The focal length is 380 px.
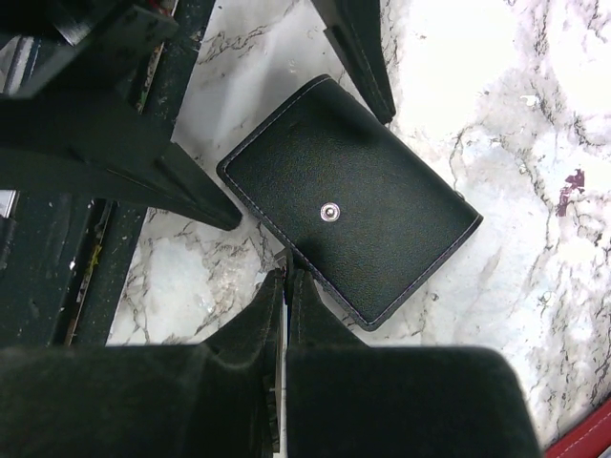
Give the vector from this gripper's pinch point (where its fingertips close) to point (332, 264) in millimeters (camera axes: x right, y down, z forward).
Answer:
(17, -5, 18)

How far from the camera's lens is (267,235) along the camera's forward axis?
200 millimetres

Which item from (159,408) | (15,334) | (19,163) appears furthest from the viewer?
(15,334)

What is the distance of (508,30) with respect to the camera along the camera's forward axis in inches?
7.45

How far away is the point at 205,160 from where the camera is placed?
0.20 metres

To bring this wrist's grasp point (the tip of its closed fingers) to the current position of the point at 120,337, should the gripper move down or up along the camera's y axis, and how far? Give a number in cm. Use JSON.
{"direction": "down", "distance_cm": 4.0}

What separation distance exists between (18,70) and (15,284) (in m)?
0.12

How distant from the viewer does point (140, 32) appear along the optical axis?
12.9 centimetres

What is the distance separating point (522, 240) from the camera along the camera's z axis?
189 mm

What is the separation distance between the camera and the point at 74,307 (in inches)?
8.53

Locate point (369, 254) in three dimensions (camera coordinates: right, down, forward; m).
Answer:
(0.027, 0.010, 0.167)

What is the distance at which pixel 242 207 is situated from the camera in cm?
20.1

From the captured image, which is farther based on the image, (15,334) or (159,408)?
(15,334)

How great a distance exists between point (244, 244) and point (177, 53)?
0.408 ft

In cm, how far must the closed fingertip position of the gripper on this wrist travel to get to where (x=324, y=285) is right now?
2.3

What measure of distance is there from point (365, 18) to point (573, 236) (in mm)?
151

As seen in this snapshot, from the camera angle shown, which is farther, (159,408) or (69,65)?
(69,65)

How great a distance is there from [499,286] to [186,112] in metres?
0.19

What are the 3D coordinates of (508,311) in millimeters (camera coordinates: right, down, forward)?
(102, 41, 189)

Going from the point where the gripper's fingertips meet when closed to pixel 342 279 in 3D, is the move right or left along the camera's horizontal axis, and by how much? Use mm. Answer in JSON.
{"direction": "right", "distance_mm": 21}

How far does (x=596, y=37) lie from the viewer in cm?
18.6

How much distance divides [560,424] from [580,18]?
20.5 cm

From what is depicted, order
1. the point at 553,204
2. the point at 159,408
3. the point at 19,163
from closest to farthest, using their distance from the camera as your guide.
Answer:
the point at 159,408
the point at 19,163
the point at 553,204

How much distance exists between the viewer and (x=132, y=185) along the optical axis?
129 mm

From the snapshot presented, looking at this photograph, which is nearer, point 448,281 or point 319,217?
point 319,217

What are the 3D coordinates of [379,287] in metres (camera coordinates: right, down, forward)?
(0.031, 0.025, 0.165)

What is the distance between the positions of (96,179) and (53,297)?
0.13 m
